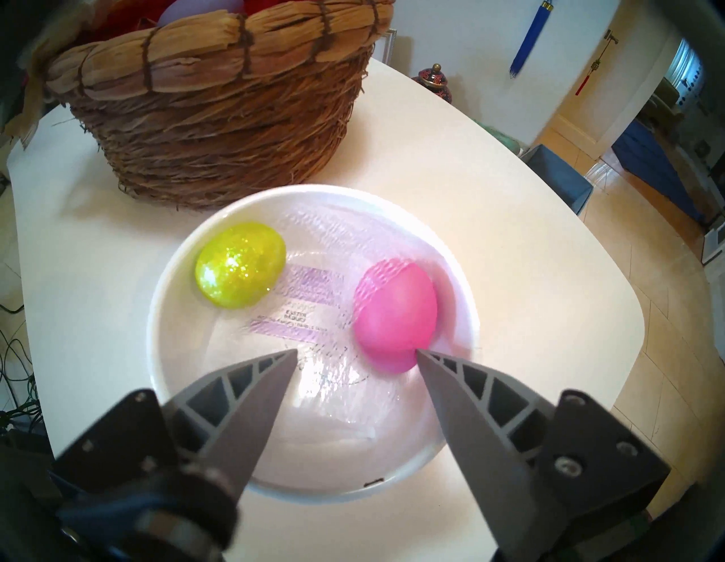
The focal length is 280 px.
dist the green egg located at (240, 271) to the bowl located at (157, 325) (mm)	39
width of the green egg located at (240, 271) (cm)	4
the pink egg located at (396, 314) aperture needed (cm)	4
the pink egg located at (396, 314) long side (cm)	6
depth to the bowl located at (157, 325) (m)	0.10
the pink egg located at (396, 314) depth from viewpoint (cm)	12
